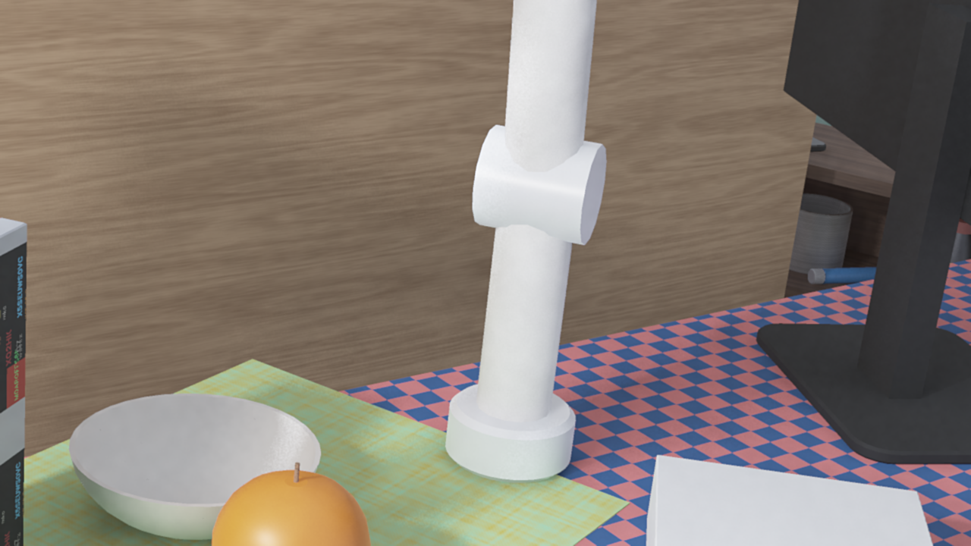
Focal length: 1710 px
Tell me the distance from the camera to point [350, 91]. Tell me briefly. -> 148 cm from the camera.
Is it the case that the bowl seen at [183, 457] is closer to the camera than point [706, 362]? (yes/no) -> Yes
Checking: how far is point [380, 23] from my camera right now? Tell me briefly. -> That's 147 cm.
How long would a straight line from the bowl seen at [183, 457] to point [872, 295] be? Tell me briefly. -> Straight line: 52 cm.
How far is point [620, 531] from where the picture was taken? Tell me briefly. -> 100 cm.
